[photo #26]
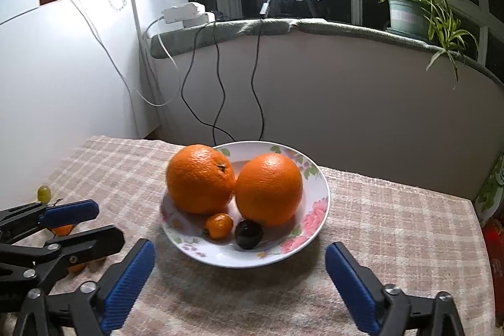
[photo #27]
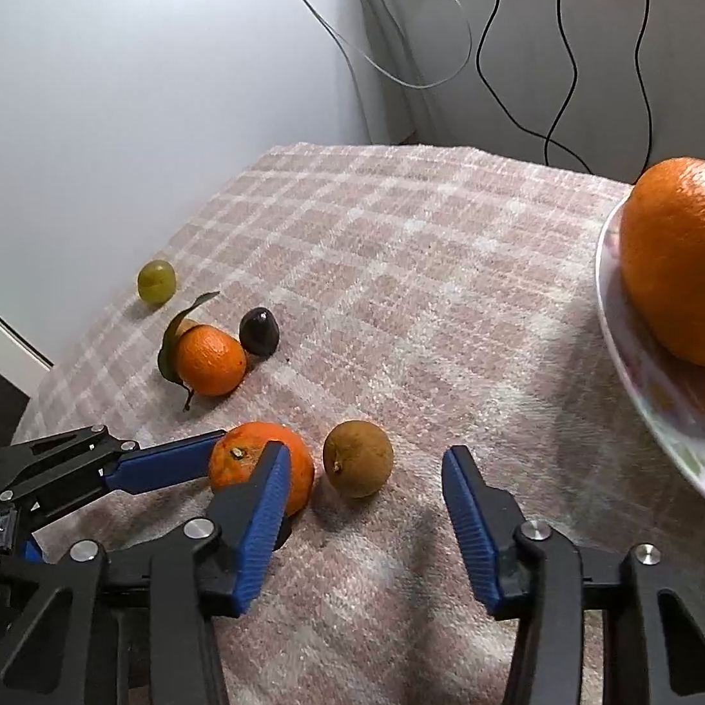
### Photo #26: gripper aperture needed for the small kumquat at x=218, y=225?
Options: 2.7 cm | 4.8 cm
2.7 cm

